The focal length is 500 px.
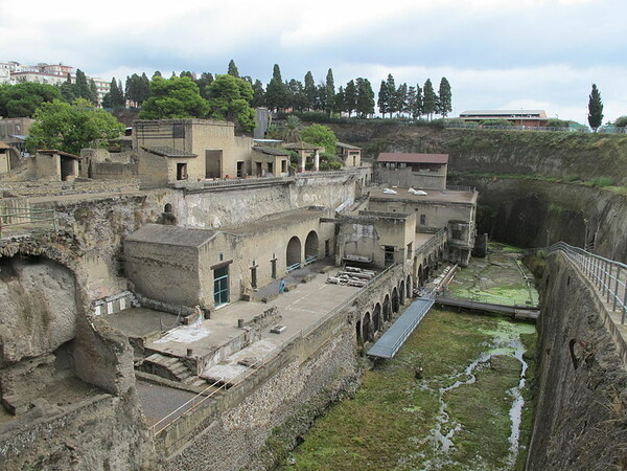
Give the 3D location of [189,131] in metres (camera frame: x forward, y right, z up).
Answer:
(33.38, -8.26, 6.93)

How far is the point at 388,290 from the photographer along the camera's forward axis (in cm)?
2823

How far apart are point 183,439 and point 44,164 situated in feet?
82.3

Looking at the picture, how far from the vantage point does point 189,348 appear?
58.3 feet

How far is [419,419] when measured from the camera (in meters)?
19.3

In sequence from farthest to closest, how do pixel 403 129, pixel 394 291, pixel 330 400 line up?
pixel 403 129
pixel 394 291
pixel 330 400

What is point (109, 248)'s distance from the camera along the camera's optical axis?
2261cm

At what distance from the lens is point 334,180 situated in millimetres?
44969

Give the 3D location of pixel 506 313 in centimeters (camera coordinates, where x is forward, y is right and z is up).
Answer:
(3086, 1188, -480)

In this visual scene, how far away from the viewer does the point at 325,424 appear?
18781 millimetres

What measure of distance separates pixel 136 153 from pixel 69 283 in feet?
84.7

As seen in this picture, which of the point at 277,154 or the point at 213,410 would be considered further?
the point at 277,154

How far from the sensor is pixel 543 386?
60.7 feet

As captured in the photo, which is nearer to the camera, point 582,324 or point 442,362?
point 582,324

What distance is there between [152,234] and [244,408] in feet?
34.0

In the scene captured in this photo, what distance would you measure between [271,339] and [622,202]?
1106 inches

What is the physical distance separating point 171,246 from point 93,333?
958 centimetres

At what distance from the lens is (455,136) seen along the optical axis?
67.5 m

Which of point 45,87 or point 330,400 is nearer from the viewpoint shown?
point 330,400

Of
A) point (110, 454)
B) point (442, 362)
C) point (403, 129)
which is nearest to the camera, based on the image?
point (110, 454)

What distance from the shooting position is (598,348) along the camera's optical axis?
11.5 meters

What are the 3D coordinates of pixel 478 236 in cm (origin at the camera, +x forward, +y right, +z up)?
(4734, 1557, -5)

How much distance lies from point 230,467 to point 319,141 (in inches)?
1791
